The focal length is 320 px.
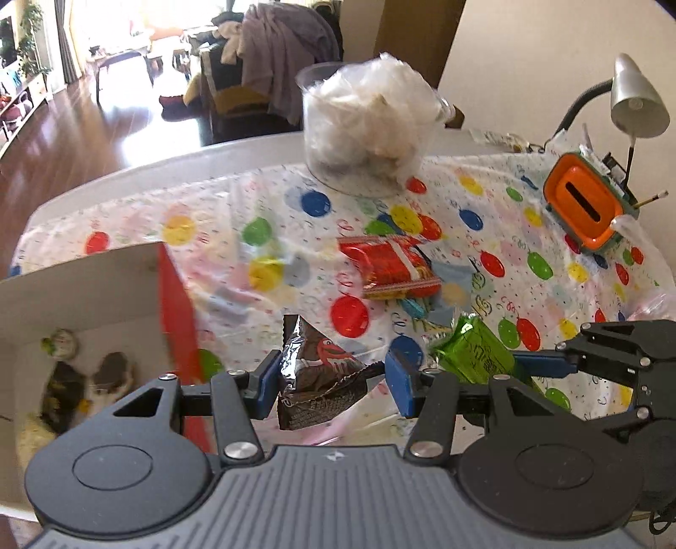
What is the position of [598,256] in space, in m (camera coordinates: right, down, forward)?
(0.538, -0.052, 0.476)

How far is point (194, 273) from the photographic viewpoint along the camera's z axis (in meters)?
0.34

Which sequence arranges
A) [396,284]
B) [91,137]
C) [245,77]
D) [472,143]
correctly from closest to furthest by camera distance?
[396,284], [472,143], [245,77], [91,137]

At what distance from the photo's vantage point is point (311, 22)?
132.3 centimetres

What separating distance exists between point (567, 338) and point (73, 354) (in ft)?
2.09

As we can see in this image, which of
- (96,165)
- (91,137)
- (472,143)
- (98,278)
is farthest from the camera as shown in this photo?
(91,137)

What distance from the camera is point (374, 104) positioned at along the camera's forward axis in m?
0.32

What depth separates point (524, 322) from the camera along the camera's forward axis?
1.220 feet

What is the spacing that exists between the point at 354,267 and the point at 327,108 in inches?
8.31

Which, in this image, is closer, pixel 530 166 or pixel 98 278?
pixel 98 278

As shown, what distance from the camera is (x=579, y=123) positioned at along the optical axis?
0.56 metres

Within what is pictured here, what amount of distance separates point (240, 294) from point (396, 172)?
11.25 inches

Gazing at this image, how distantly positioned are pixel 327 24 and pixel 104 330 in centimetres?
191.3

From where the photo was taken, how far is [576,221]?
479mm

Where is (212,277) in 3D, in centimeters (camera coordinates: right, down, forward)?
(-14.1, -0.5, 34.6)

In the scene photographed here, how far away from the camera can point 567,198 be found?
1.592ft

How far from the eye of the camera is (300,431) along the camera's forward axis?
0.26 metres

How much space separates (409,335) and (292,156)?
349mm

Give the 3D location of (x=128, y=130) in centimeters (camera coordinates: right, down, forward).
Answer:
(-155.7, -114.3, 181.9)

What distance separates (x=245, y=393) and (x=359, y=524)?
70 mm

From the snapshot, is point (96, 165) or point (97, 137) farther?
point (97, 137)

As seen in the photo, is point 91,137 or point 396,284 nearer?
point 396,284

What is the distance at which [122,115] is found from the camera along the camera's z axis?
1.96 m
